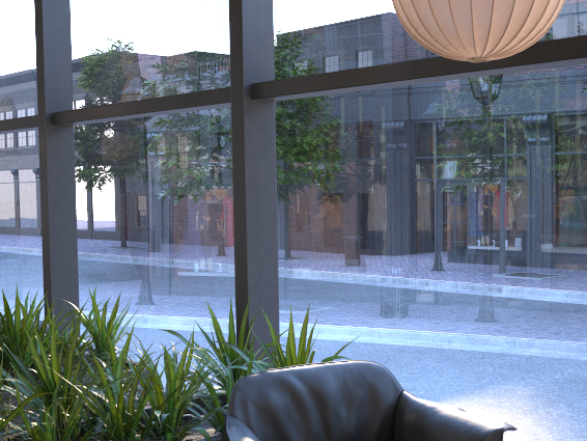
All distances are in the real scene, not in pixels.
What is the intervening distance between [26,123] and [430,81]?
3.50m

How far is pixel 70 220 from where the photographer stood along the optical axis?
20.3ft

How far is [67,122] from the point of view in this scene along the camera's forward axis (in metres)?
5.95

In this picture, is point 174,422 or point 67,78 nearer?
point 174,422

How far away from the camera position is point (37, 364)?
3739 millimetres

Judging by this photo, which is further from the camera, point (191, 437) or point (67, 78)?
point (67, 78)

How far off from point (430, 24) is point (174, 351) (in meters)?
2.59

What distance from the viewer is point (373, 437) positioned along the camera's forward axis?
12.0 ft

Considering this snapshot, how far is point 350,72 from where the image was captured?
4.02 metres

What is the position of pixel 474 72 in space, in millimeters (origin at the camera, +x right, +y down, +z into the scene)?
(700, -573, 3523)

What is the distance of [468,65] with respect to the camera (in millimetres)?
3531

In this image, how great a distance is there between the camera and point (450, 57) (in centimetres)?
237

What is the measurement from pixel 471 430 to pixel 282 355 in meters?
1.01

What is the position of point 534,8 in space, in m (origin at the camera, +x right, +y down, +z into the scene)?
(0.58, -0.51, 2.18)

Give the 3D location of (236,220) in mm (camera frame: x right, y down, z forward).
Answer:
(-277, 1, 4586)

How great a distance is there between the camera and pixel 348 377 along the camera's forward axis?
3.67m

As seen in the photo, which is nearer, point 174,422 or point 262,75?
point 174,422

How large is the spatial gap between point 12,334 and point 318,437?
78.9 inches

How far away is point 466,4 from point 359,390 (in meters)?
1.92

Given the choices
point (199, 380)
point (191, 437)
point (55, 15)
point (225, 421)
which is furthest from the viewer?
point (55, 15)

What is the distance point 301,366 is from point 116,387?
72cm

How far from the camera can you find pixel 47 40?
6070 mm

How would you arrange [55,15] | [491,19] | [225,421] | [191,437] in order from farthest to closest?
[55,15]
[191,437]
[225,421]
[491,19]
